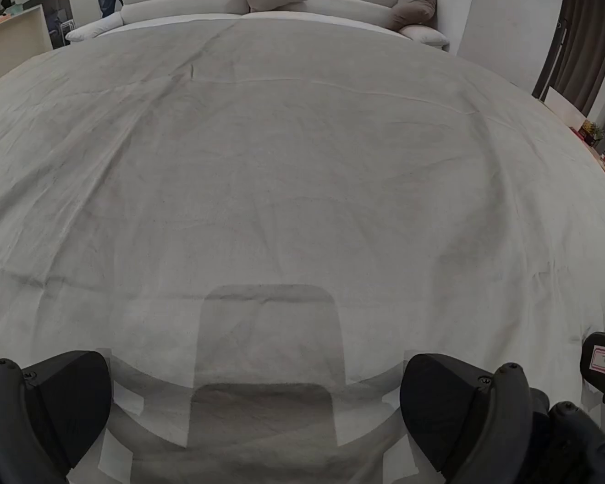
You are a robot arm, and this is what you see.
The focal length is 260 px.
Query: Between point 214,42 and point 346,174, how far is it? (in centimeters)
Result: 32.0 cm
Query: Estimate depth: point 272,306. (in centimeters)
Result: 9.5 cm
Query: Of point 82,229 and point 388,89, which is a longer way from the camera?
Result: Point 388,89
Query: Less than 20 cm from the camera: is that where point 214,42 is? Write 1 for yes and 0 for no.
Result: 0
